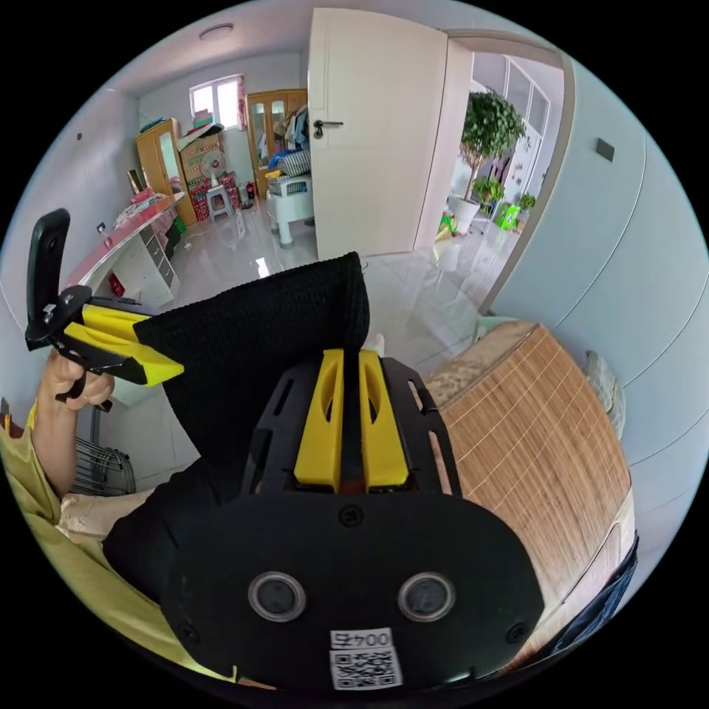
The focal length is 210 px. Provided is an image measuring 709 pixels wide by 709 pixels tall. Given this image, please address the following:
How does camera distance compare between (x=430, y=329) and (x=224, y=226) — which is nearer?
(x=430, y=329)

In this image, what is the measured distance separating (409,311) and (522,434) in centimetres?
124.5

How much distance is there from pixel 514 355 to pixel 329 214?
169.8cm

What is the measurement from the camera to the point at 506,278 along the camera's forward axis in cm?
115.7

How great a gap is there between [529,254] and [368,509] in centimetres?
162.5

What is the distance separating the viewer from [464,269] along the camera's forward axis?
1.91 m

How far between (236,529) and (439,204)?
248.0cm

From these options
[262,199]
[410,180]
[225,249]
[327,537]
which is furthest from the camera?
[262,199]

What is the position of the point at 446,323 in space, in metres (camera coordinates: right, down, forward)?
(0.677, -0.282, 1.465)

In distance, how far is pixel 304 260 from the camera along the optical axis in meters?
1.82

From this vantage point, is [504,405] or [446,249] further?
[446,249]

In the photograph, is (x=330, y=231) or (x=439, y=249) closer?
(x=330, y=231)

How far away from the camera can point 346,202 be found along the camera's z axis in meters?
1.43

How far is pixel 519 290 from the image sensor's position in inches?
43.60

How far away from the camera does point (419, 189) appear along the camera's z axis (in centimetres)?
146.7

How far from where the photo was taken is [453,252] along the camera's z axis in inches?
82.49

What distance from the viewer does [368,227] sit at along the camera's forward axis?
1.67 m

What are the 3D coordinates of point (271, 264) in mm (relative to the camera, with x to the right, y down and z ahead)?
(-838, -938, 1785)

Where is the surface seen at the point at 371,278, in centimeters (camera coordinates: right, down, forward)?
(12.0, -71.9, 170.1)

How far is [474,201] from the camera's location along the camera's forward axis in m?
2.08

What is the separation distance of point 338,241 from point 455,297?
3.830ft

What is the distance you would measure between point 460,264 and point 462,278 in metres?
0.29

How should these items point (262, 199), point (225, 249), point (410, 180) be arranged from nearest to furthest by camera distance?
point (410, 180) < point (225, 249) < point (262, 199)
